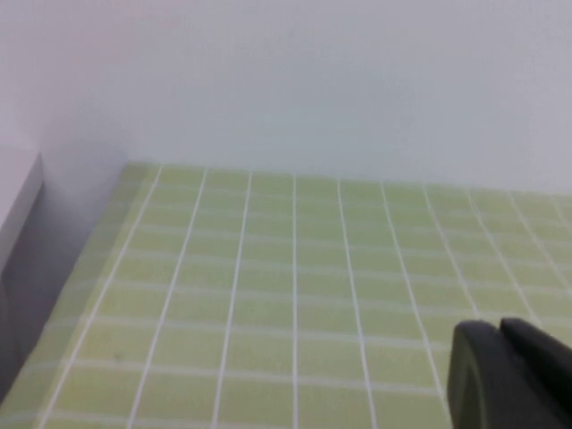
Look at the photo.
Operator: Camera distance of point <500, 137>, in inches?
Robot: 23.0 inches
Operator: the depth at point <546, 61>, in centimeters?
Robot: 53.6 centimeters
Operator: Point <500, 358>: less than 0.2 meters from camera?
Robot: yes
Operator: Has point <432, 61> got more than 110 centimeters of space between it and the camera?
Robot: no
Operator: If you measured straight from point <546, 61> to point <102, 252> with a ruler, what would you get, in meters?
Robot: 0.458 meters
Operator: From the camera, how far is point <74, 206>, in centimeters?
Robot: 62.6 centimeters
